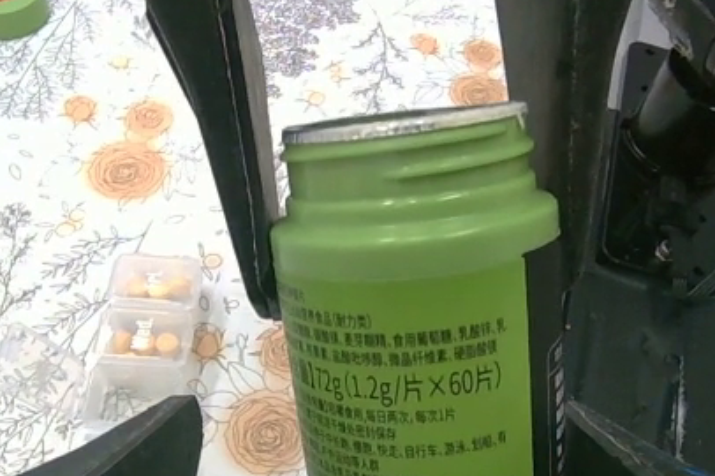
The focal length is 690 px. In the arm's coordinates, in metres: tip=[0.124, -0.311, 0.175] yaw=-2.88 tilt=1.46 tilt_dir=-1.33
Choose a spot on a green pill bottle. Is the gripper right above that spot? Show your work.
Green pill bottle: at (416, 247)
Spot straight below the gripper: (374, 416)
Offset right in the picture ≈ -0.001 m
Offset up in the picture ≈ -0.004 m
Picture right, in the arm's axes = (cos(yaw), sin(yaw)) = (cos(-2.88), sin(-2.88)) = (-0.966, -0.259)
Picture up, in the arm's axes = (-sin(yaw), cos(yaw)) = (0.259, -0.966)
Move = offset right * picture right + offset up * picture up = -0.001 * (-0.966, -0.259) + (-0.004) * (0.259, -0.966) = (0.000, 0.004) m
Goal = tip + move = (0.124, -0.311) + (0.000, 0.004) = (0.124, -0.307) m
Length of the move = sqrt(0.000^2 + 0.004^2) = 0.004 m
Lined up (within 0.02 m)? 0.004 < 0.02, so yes
